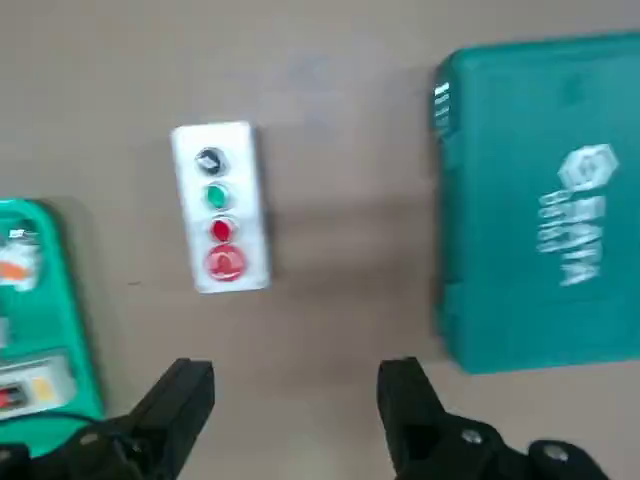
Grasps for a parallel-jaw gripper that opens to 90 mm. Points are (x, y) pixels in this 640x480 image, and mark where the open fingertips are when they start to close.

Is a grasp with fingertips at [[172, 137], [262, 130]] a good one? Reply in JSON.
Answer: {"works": false, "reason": "off_balance"}

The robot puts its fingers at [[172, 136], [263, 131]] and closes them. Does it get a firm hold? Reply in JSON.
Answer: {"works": false, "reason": "off_balance"}

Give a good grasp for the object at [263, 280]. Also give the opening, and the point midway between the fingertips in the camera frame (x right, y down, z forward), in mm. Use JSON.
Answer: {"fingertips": [[184, 211], [270, 205]], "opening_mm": 90, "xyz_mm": [-99, -37, 402]}

